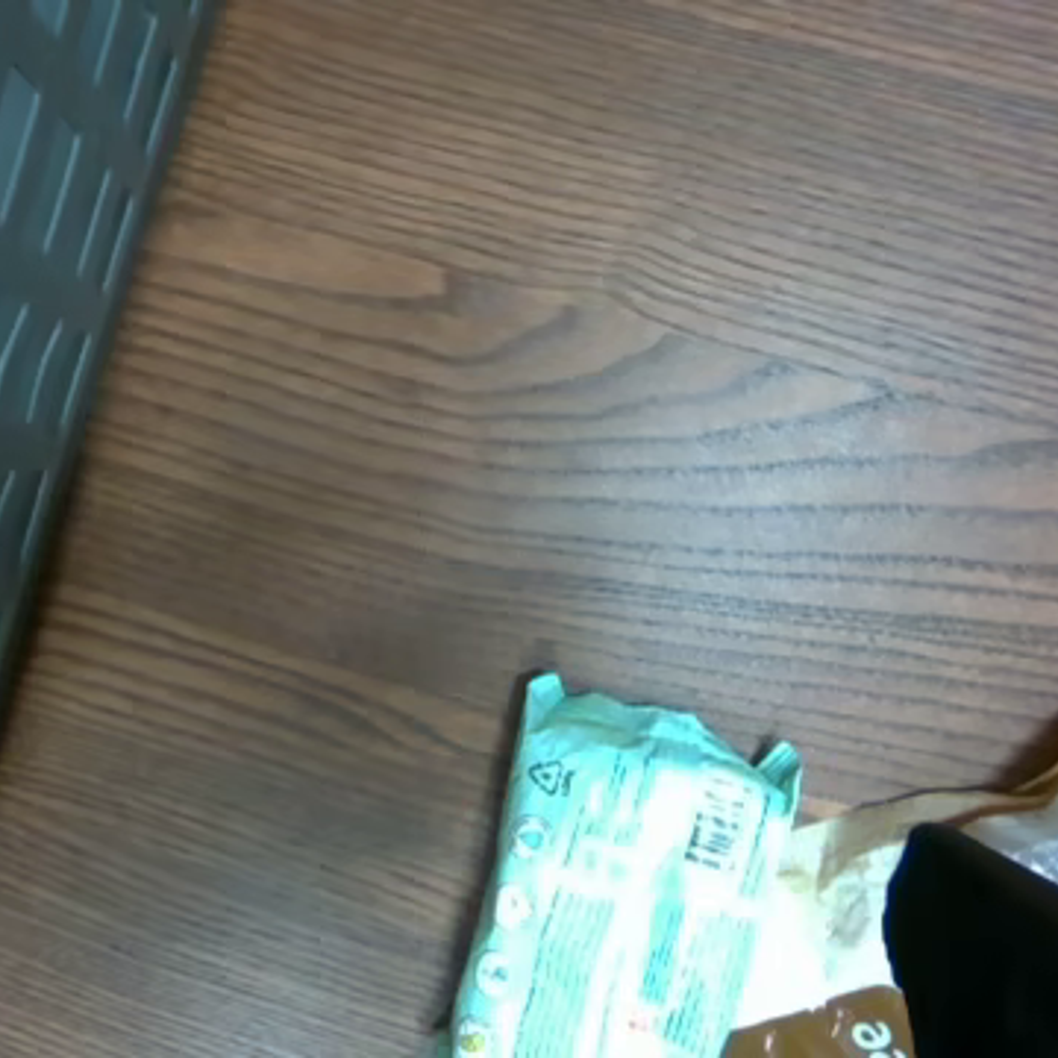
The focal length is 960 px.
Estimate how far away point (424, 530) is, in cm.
28.3
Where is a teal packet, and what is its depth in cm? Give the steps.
Location: (645, 824)
Edge pixels: (499, 864), (756, 927)
Size in the image = sqrt((756 - 499)^2 + (927 - 864)^2) = 265 px
Physical size ≈ 7.0 cm
Depth = focal length * physical size / size in the image = 960 * 7.0 / 265 = 25.4 cm
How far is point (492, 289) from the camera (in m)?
0.280
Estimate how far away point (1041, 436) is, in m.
0.270
